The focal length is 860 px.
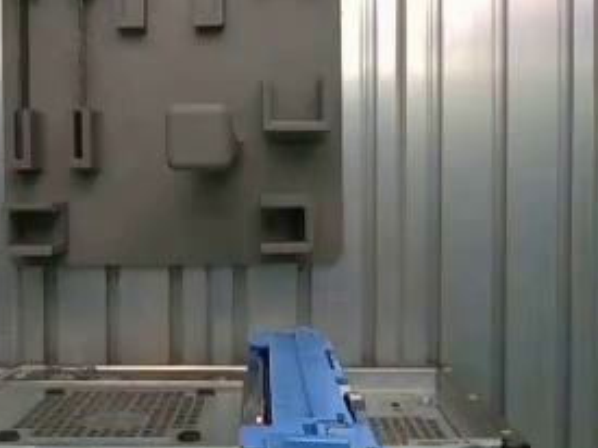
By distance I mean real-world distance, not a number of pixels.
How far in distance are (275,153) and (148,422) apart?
0.19m

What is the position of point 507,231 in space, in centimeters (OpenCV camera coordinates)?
(12.7, 0.5, 53.4)

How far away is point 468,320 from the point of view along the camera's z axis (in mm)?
535

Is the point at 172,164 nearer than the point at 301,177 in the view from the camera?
Yes

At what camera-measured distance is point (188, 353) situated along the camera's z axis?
533 mm

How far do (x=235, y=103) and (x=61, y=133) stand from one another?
0.352 feet

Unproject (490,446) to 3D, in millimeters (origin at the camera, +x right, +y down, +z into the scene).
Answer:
(80, 94, 370)

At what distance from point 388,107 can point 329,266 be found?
10.4cm

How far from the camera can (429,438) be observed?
15.17 inches

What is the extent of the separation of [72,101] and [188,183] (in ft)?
0.28

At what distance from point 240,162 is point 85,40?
0.12 meters

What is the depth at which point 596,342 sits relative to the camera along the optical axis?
1.763ft

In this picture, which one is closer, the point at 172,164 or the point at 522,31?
the point at 172,164

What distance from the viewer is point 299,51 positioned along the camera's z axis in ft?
1.71

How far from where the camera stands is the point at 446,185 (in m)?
0.53

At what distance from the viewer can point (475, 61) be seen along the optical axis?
1.742ft

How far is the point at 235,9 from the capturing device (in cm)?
51.6

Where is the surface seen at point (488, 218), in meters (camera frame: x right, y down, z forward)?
(0.115, -0.003, 0.534)

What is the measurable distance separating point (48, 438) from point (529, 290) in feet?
0.99

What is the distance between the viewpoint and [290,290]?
53.3 centimetres
